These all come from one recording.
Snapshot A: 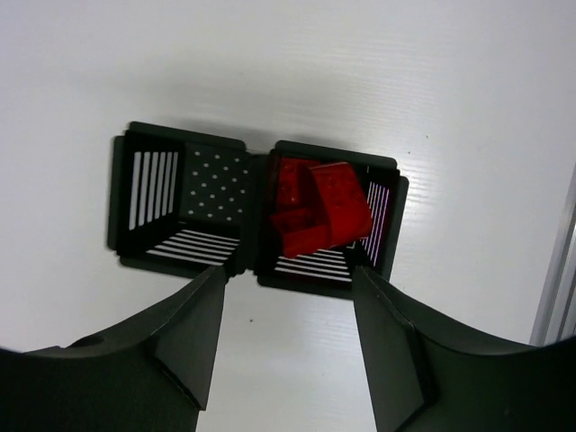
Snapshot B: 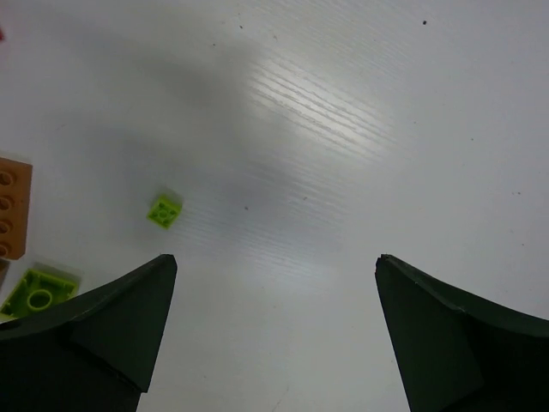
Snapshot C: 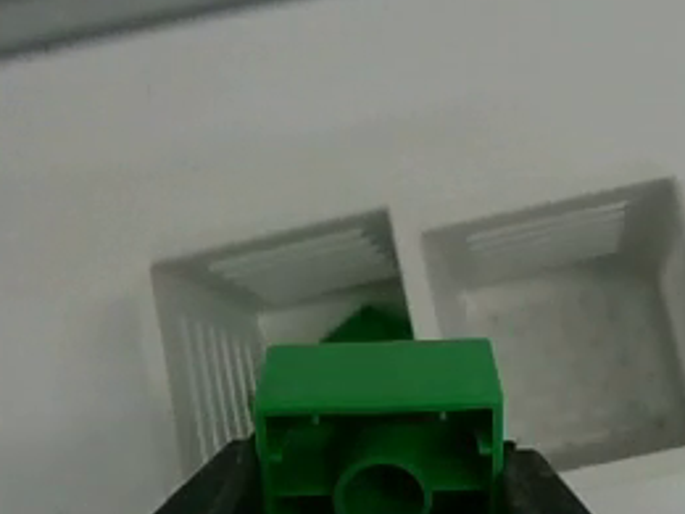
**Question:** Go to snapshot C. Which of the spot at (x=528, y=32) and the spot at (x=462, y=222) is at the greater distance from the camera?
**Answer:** The spot at (x=528, y=32)

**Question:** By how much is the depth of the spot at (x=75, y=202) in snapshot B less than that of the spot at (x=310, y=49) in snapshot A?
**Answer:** 70 mm

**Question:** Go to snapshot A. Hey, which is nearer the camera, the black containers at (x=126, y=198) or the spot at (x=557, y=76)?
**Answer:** The black containers at (x=126, y=198)

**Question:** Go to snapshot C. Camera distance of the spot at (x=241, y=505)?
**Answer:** 119 mm

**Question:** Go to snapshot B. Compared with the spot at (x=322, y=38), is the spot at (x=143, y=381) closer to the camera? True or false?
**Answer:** True

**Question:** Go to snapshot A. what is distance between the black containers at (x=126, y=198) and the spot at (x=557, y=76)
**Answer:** 338 mm

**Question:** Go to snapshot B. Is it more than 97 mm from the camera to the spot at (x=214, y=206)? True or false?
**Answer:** True

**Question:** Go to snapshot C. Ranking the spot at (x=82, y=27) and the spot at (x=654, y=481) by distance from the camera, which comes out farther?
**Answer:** The spot at (x=82, y=27)

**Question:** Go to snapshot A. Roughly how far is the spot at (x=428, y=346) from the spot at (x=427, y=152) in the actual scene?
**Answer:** 258 mm

